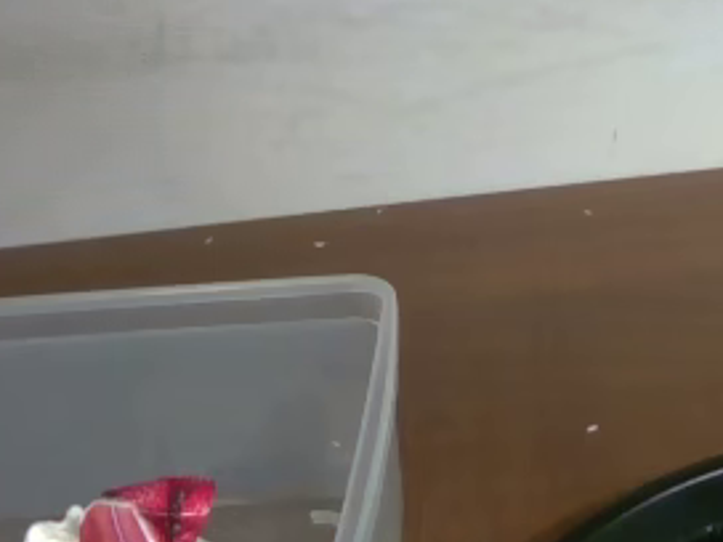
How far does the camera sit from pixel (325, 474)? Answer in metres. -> 0.360 m
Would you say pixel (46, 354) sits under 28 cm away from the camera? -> No
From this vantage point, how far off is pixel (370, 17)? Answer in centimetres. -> 57.2 cm
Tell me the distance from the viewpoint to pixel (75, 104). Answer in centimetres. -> 61.0 cm
